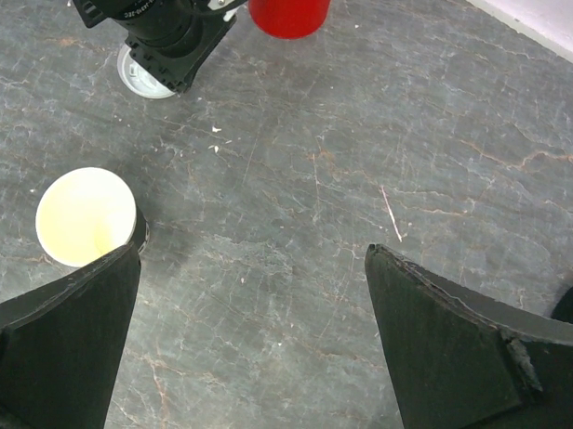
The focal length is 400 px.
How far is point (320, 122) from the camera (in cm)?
49.4
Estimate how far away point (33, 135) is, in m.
0.486
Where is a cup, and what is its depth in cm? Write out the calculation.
Position in the image: (88, 215)
Edges: (36, 229), (135, 203)
Apparent span = √((135 − 36)² + (229 − 203)²) = 102 px
Actual span ≈ 8.8 cm
Distance = focal length × actual span / apparent span = 400 × 8.8 / 102 = 34.5 cm
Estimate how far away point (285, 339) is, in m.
0.436
